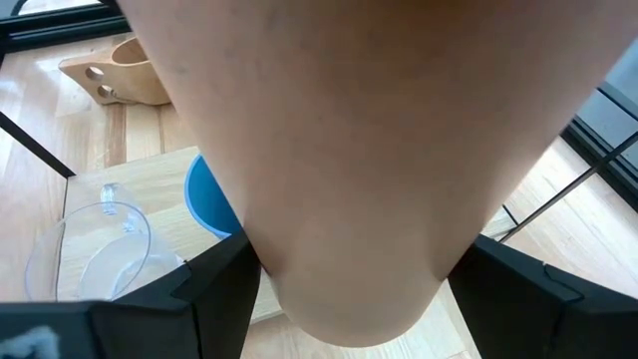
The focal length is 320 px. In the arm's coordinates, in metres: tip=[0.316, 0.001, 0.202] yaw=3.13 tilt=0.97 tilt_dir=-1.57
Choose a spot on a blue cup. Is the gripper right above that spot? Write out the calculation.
Blue cup: at (206, 202)
Where the gripper would land: (339, 338)
Offset right in the picture ≈ -0.088 m
Offset up in the picture ≈ 0.062 m
Picture right, in the arm's axes = (cos(yaw), sin(yaw)) = (cos(3.13), sin(3.13)) = (-1.000, 0.012)
Picture up, in the arm's axes = (-sin(yaw), cos(yaw)) = (-0.012, -1.000)
Move = offset right · picture right + offset up · picture up = -0.088 · (-1.000, 0.012) + 0.062 · (-0.012, -1.000) = (0.087, -0.063) m
New position = tip + move = (0.316, 0.001) + (0.087, -0.063) = (0.403, -0.062) m
Distance to move = √(0.087² + (-0.063)²) = 0.107 m
Lined up (within 0.02 m)? 0.107 ≥ 0.02, so no
